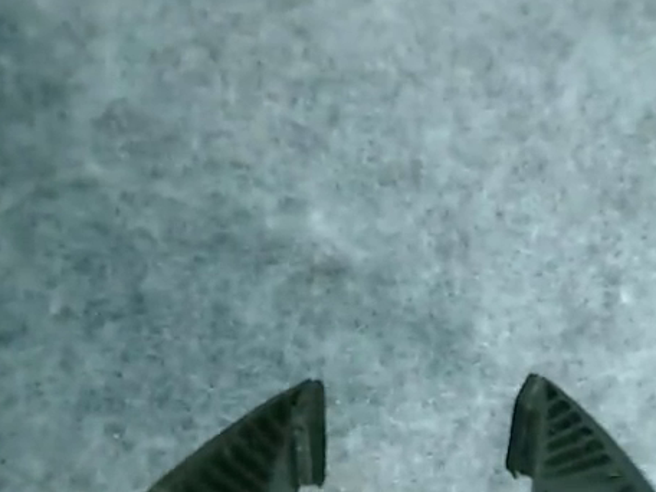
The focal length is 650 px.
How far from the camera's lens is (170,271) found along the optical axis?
13.9 cm

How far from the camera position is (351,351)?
0.137 meters

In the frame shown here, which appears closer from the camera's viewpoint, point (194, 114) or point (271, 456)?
point (271, 456)

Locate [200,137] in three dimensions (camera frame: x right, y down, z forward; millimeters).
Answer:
(-27, -23, 140)

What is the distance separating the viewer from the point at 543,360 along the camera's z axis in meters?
0.136

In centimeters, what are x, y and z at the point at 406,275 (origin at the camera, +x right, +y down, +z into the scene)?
(1.7, 0.6, 13.8)

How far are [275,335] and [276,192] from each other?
30mm

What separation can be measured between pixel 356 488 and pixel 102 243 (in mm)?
74

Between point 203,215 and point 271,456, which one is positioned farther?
point 203,215

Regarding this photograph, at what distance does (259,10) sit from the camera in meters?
0.141

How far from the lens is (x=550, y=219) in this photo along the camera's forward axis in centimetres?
13.7

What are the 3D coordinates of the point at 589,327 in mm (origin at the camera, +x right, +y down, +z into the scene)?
(56, 18, 136)

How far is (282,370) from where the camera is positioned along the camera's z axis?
138 millimetres

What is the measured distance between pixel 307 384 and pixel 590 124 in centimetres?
8.2

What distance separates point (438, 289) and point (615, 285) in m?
0.038

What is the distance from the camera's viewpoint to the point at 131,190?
0.140 metres

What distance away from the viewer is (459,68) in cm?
13.9

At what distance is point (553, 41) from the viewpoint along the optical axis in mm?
139

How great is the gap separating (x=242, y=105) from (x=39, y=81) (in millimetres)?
42

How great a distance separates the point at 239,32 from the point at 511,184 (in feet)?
0.216
